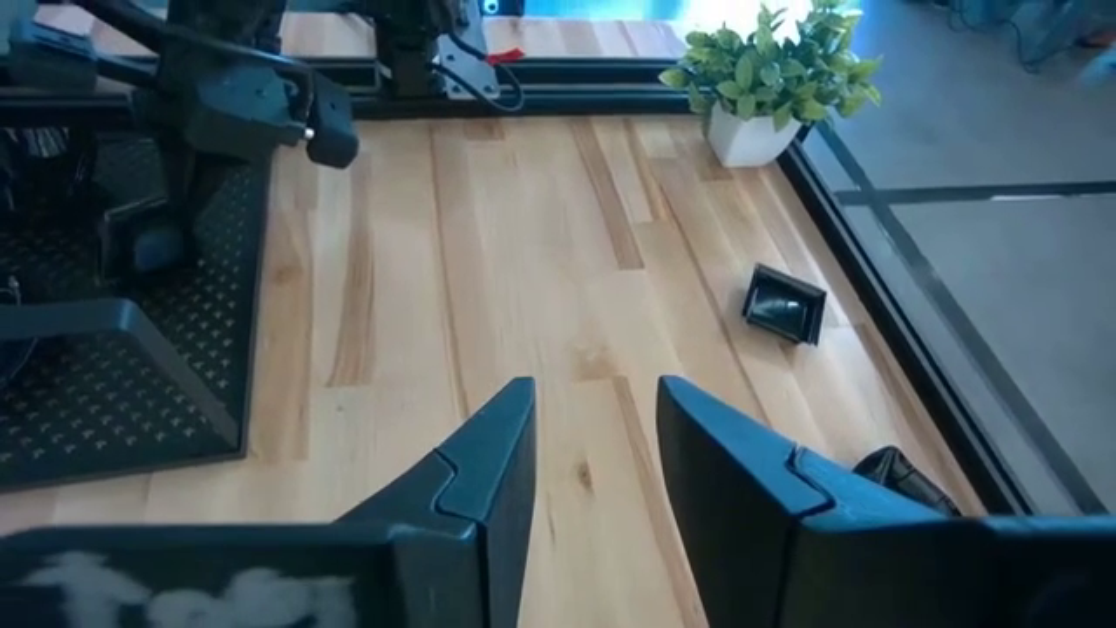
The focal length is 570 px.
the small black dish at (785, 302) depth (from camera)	465 mm.
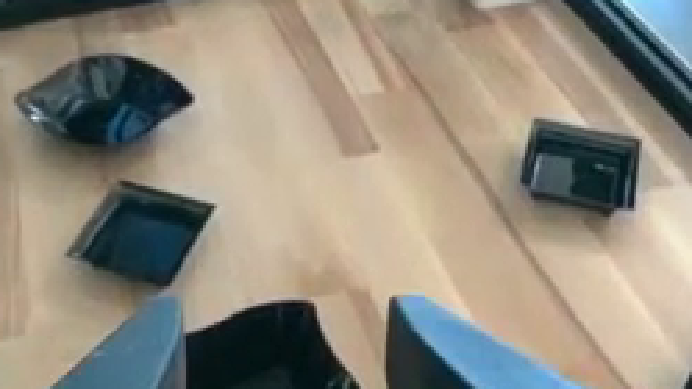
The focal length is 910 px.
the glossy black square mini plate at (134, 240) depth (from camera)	499 mm.
